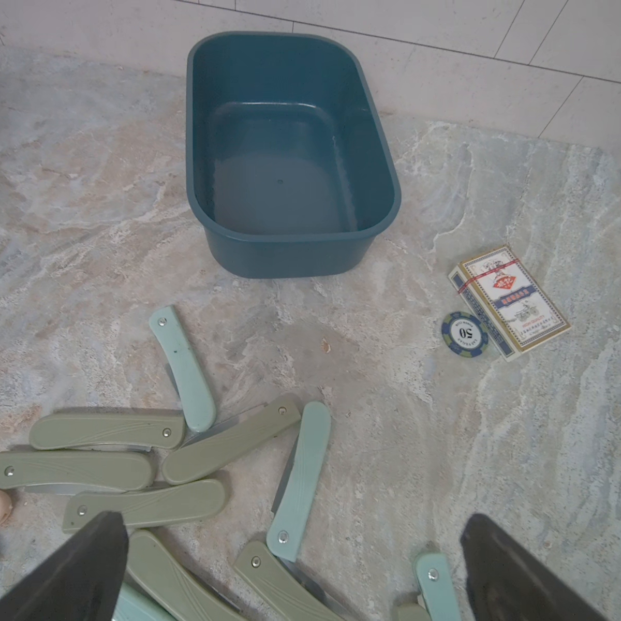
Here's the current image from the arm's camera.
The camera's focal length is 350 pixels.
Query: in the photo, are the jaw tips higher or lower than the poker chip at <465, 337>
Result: lower
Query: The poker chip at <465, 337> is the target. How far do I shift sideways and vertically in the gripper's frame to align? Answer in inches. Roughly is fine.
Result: right 6 and down 2
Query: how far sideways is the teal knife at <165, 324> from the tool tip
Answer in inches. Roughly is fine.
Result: left 4
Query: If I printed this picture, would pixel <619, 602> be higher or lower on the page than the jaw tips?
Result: lower
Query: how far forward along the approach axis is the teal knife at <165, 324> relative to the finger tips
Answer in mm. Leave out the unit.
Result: 185
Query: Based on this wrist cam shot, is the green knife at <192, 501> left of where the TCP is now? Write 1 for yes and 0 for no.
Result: 1
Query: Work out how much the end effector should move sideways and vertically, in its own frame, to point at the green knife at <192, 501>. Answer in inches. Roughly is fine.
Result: left 3 and down 4
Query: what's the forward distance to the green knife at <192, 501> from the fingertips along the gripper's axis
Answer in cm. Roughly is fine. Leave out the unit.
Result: 10
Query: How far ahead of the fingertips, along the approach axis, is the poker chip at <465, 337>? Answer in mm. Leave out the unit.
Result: 203
